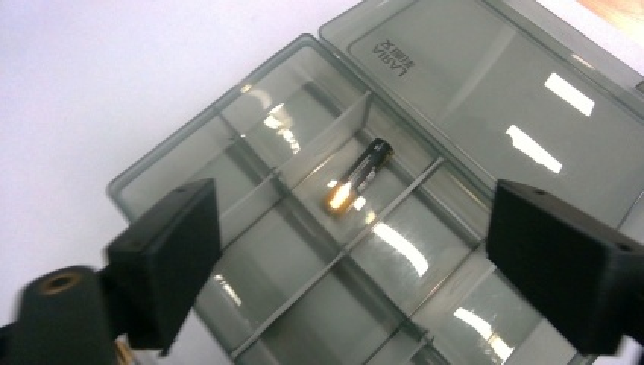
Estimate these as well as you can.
Give an estimate of the distance between pixel x=480, y=210 and pixel x=435, y=133. (in millimeters) Answer in JSON.
Answer:
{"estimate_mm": 52}
How much distance lies between pixel x=468, y=238 and pixel x=596, y=87, point to point? (in millimeters) Answer in JSON.
Answer:
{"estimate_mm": 129}
Along the viewing direction, how far away is pixel x=480, y=210? (in millimeters) Answer in JSON.
Answer:
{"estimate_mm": 187}
